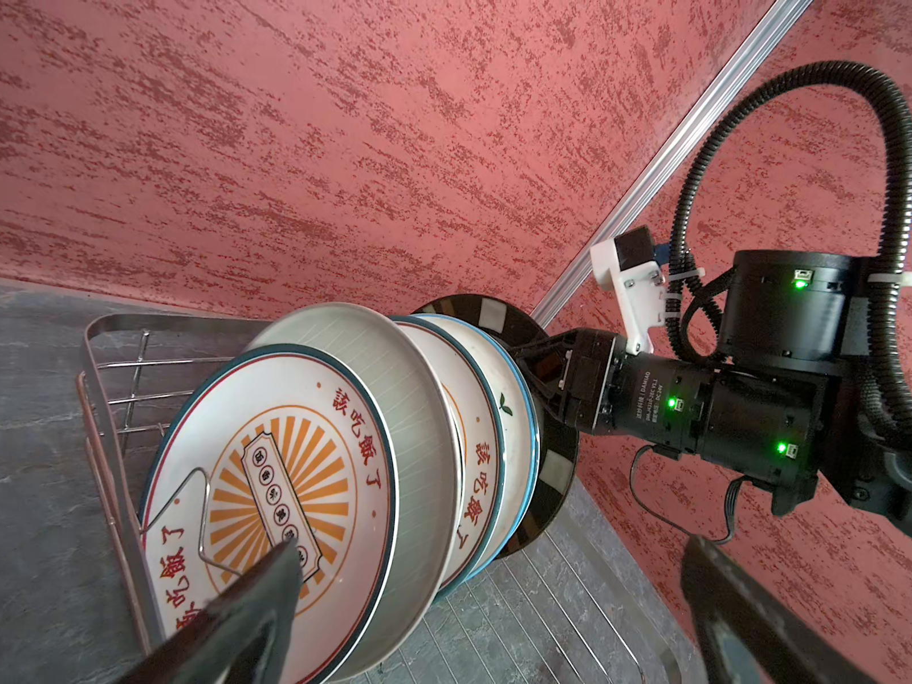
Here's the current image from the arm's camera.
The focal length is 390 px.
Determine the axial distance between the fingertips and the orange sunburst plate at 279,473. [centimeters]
11.5
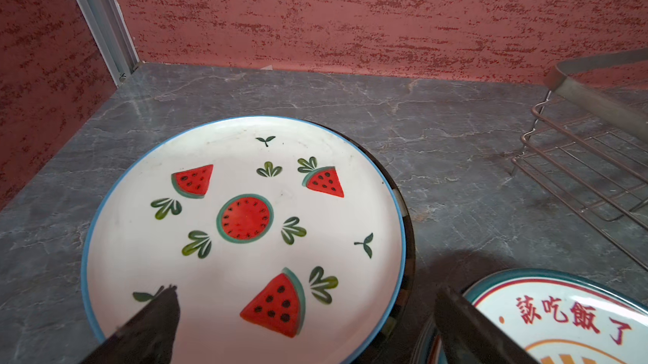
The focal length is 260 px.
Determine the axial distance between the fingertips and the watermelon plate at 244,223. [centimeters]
8.5
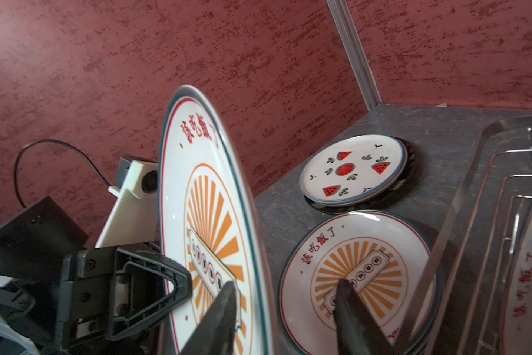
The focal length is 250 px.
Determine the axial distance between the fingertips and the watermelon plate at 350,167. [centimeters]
37.3
